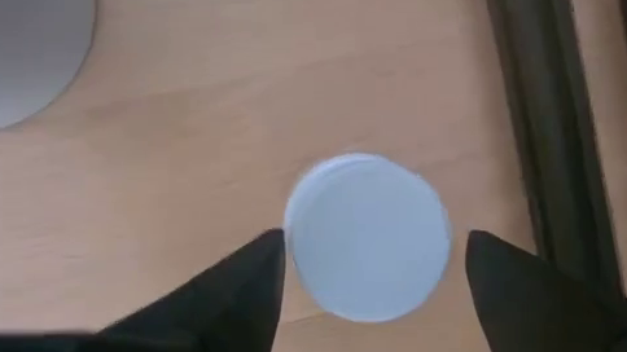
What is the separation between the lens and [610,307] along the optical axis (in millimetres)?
63

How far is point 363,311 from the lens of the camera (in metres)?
0.110

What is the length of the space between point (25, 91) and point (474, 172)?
161 millimetres

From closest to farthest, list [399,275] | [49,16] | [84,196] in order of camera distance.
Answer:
[399,275]
[49,16]
[84,196]

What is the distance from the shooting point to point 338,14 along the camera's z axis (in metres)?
0.160

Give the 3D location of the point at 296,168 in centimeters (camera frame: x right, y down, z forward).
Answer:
(-0.6, -0.3, 16.0)

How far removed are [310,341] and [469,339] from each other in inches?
2.49

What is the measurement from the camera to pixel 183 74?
158 millimetres

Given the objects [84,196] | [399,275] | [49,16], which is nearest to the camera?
[399,275]

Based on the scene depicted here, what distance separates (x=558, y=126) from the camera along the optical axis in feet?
0.496

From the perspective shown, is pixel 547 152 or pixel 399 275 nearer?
pixel 399 275

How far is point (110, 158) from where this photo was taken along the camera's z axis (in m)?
0.157

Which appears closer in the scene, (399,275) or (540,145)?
(399,275)

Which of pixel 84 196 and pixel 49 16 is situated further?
pixel 84 196

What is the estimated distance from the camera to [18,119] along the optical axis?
15.4 centimetres

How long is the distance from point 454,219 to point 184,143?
0.349ft

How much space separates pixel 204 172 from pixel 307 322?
0.069 metres

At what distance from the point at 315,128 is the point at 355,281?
0.069 meters

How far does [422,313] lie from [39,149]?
0.509 feet

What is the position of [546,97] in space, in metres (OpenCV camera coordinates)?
(0.085, -0.029, 0.152)

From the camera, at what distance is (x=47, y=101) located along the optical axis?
15.4cm

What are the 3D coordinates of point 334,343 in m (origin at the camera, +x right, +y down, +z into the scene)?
(0.008, 0.065, 0.162)

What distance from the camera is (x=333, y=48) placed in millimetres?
160
